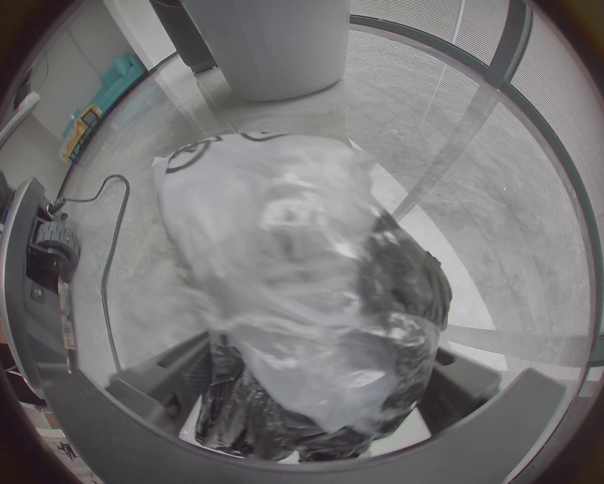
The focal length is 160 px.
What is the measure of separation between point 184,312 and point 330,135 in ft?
0.712

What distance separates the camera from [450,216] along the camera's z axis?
109mm

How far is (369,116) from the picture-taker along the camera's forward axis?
15.1cm

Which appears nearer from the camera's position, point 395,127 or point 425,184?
point 425,184

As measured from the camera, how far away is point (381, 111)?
15.2 cm

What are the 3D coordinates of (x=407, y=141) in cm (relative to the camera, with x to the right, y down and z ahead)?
(10.9, -10.4, 13.5)

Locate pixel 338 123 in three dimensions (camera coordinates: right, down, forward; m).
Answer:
(0.039, -0.128, 0.152)

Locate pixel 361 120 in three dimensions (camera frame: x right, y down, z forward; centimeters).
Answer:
(6.6, -13.5, 15.0)

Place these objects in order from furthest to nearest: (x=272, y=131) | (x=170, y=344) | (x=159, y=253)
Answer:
(x=272, y=131) → (x=159, y=253) → (x=170, y=344)

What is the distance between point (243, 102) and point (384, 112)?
0.201 meters

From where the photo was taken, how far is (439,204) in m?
0.114

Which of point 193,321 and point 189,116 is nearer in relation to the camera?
point 193,321

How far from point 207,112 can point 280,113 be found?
14.4cm

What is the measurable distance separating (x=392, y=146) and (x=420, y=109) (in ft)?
0.355

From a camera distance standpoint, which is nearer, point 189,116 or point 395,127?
point 395,127

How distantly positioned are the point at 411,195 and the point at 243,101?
0.864 feet

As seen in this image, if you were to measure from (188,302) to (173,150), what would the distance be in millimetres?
222

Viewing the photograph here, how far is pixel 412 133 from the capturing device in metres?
0.137

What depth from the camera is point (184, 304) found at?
0.119m

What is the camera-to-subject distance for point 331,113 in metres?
0.158

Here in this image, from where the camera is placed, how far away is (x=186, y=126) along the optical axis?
0.201 meters

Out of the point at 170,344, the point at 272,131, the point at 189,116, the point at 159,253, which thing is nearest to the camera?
the point at 170,344

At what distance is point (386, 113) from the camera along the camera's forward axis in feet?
0.491
